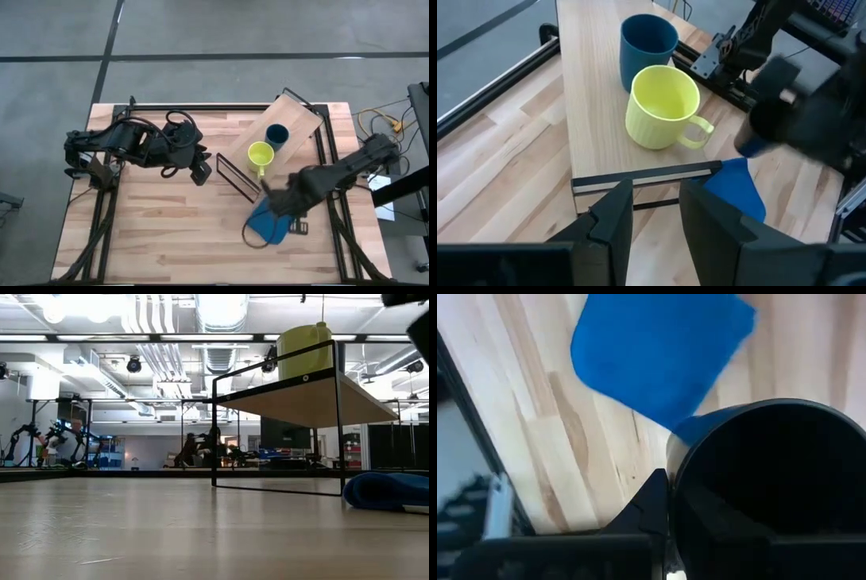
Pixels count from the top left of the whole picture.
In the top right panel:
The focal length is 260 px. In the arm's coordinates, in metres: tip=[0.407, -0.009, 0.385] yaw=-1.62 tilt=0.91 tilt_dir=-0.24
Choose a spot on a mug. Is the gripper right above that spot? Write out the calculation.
Mug: at (663, 107)
Spot straight below the gripper: (589, 271)
Gap right in the image ≈ 0.076 m
Gap up in the image ≈ 0.202 m
Image right, in the arm's axes = (cos(yaw), sin(yaw)) = (cos(-1.62), sin(-1.62)) = (-0.049, -0.999)
Image up, in the arm's axes = (-sin(yaw), cos(yaw)) = (0.999, -0.049)
Move = gap right × image right + gap up × image up = 0.076 × (-0.049, -0.999) + 0.202 × (0.999, -0.049) = (0.198, -0.086) m
New position = tip + move = (0.407, -0.009) + (0.198, -0.086) = (0.605, -0.095) m
Distance to move = √(0.198² + (-0.086)²) = 0.216 m
Lined up (within 0.02 m)? 0.216 ≥ 0.02, so no
